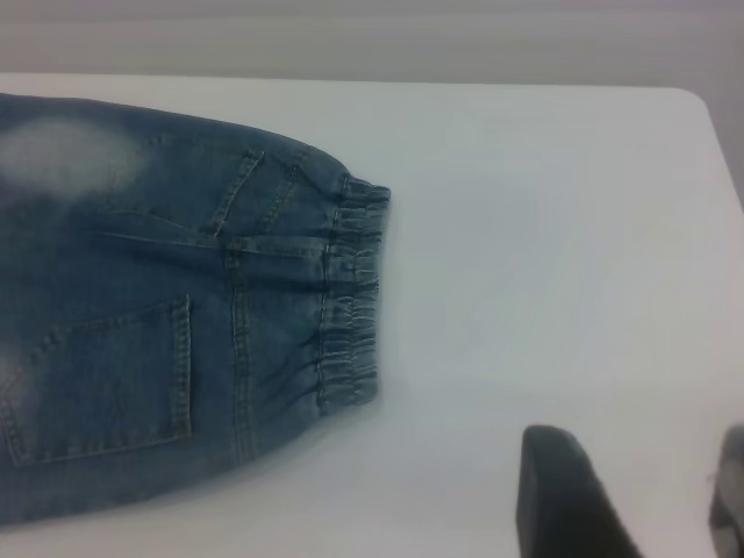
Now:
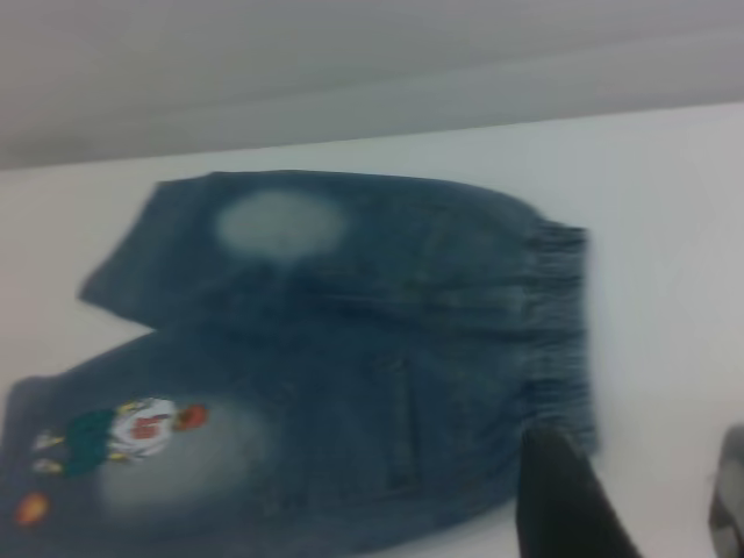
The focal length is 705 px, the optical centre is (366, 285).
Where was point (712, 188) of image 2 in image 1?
[503, 162]
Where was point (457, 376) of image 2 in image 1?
[246, 323]
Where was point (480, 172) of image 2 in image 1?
[291, 125]
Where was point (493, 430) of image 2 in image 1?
[277, 377]
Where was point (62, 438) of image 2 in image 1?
out of view
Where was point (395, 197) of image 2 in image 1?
[199, 139]
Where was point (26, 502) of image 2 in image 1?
out of view
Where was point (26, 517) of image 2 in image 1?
out of view
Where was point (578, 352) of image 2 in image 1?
[369, 304]
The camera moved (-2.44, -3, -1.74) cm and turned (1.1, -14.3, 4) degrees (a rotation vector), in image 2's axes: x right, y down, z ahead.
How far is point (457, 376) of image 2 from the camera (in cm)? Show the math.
Same point in image 1: (246, 323)
Lens distortion: small
Corrected for the turn = (246, 323) rotated by (-1.1, 14.3, -4) degrees = (426, 338)
Disparity in y = 338 - 376 = -38 px
Pixels from centre = 338 - 285 = 53 px
Depth = (focal length × move down - pixels from centre × move ahead) / disparity = (705 × (-3) - 53 × (-1.74)) / (-38) = (-2115 - (-92.22)) / (-38) = -2022.78 / (-38) = 53.2 cm
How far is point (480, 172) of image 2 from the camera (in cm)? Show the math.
Same point in image 1: (291, 125)
Lens distortion: small
Corrected for the turn = (291, 125) rotated by (-1.1, 14.3, -4) degrees = (457, 138)
Disparity in y = 138 - 172 = -34 px
Pixels from centre = 138 - 285 = -147 px
Depth = (focal length × move down - pixels from centre × move ahead) / disparity = (705 × (-3) - (-147) × (-1.74)) / (-34) = (-2115 - 255.78) / (-34) = -2370.78 / (-34) = 69.7 cm
